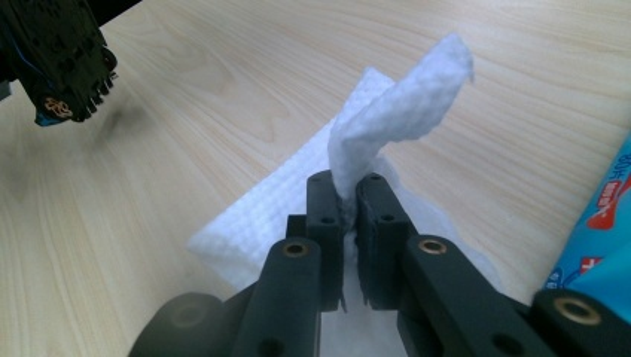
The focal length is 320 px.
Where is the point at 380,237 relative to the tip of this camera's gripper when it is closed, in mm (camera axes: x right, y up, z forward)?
(6, -5, -36)

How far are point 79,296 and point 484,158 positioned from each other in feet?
0.777

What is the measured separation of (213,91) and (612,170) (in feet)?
0.833

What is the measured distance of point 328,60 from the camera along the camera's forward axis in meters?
0.248

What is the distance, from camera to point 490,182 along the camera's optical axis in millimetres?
158

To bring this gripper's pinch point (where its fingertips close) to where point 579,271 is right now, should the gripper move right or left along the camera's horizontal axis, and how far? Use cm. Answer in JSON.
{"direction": "right", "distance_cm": 7.9}

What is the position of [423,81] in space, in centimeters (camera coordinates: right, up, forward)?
(2.8, 2.5, 8.3)

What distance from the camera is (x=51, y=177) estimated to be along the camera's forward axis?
258 mm

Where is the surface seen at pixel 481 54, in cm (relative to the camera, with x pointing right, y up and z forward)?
(10.9, 8.1, 20.8)

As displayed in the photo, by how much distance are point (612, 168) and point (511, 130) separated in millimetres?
47

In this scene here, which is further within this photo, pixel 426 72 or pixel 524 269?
pixel 524 269

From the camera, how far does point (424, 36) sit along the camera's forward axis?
23.4 cm

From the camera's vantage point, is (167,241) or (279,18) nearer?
(167,241)

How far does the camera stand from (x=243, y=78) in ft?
0.866

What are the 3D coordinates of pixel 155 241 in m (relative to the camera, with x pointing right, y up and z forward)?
(-0.095, -0.037, 0.192)

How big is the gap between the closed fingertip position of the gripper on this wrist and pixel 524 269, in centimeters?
8.6

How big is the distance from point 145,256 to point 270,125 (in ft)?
0.369

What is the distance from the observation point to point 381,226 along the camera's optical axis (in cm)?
7.5

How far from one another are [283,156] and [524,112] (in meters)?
0.139

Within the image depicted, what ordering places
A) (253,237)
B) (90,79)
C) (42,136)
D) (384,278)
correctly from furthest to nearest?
(42,136)
(90,79)
(253,237)
(384,278)

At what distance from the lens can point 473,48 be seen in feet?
0.701

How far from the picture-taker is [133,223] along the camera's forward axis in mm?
205

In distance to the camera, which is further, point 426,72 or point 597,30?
point 597,30

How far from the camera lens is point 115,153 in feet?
0.829

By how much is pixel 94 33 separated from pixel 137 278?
19.4 cm

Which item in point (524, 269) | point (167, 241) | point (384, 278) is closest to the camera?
point (384, 278)

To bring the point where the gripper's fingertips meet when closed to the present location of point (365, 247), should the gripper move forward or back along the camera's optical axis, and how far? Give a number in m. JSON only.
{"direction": "back", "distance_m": 0.029}
